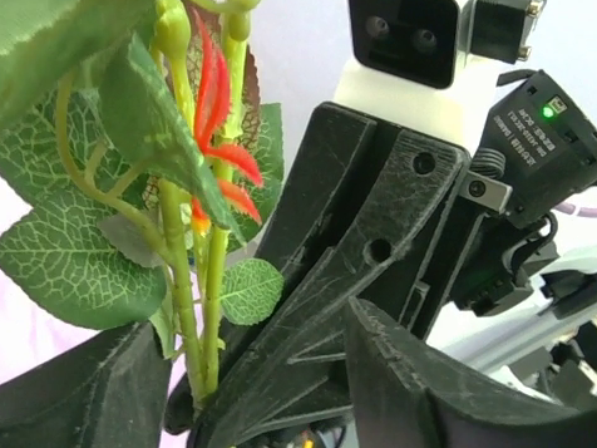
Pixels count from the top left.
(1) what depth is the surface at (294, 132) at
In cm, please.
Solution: 77.4 centimetres
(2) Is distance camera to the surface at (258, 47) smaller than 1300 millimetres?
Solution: yes
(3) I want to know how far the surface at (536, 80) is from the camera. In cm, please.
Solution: 25.6 centimetres
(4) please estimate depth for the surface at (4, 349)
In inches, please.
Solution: 16.9 inches
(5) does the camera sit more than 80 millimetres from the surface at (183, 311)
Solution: yes
